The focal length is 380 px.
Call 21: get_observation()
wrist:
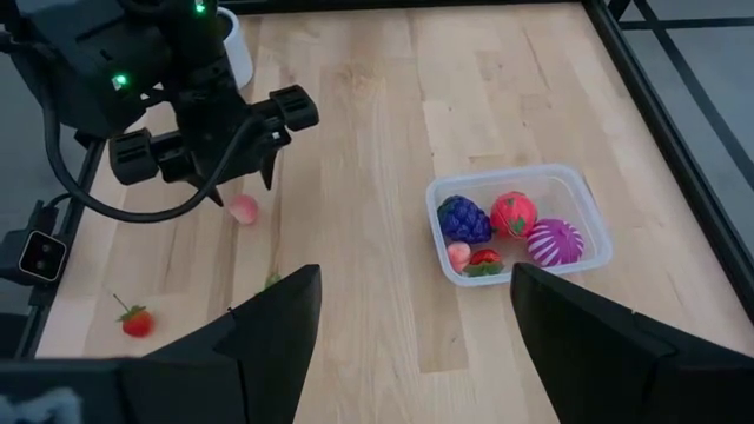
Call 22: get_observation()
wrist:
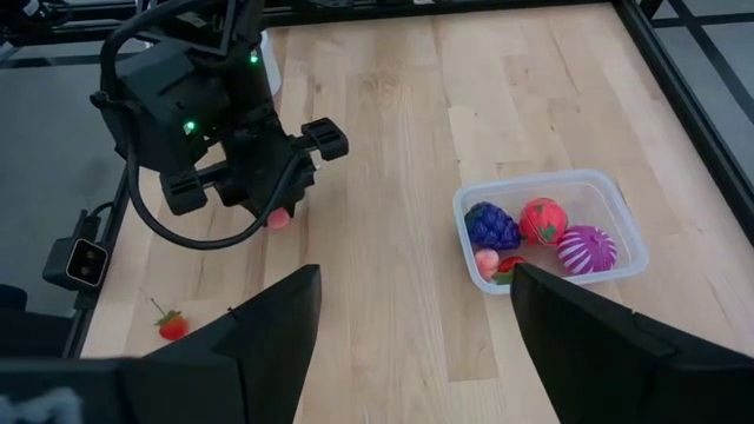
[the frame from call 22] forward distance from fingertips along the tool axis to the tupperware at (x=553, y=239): 25.1 cm
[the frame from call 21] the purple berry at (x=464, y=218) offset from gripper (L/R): right by 7.9 cm
